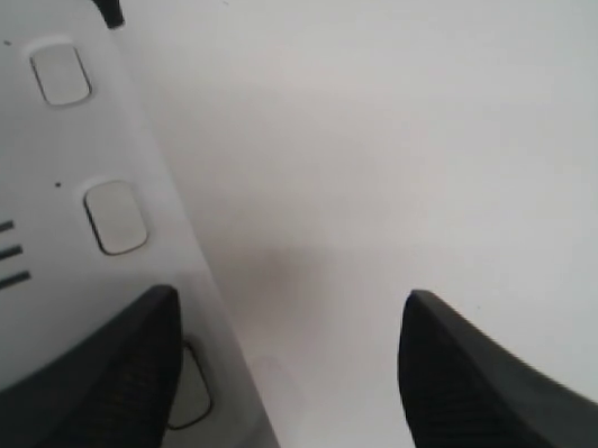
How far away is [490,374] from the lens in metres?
0.084

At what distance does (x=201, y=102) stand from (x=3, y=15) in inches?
2.19

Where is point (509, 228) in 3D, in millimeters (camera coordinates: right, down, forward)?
(65, 1, 175)

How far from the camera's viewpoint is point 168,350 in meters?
0.108

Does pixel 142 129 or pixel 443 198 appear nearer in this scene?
pixel 142 129

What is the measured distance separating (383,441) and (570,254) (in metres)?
0.083

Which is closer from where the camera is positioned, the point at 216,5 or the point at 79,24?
the point at 79,24

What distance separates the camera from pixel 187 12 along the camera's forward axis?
0.170 metres

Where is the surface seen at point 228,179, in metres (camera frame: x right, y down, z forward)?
(-0.021, -0.013, 0.161)

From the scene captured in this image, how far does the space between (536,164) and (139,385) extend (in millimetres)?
144

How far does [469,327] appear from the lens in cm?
10.2

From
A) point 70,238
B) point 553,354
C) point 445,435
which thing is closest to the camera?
point 445,435

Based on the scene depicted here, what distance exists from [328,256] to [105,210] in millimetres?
66

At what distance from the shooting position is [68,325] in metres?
0.114

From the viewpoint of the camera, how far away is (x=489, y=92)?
18.5 cm

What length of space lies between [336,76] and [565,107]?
8.0 centimetres

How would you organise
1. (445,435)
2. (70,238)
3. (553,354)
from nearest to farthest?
(445,435), (70,238), (553,354)

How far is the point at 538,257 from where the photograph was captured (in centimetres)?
17.4

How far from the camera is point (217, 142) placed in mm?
162

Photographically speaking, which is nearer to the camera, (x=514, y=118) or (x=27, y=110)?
(x=27, y=110)

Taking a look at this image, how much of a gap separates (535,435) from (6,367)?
9.6 centimetres

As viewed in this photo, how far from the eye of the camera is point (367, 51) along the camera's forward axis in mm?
178

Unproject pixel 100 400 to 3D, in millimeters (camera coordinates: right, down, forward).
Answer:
(-27, 24, 75)
